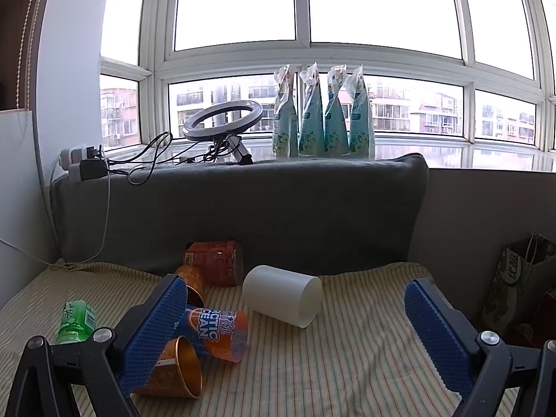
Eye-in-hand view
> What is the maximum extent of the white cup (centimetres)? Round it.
11
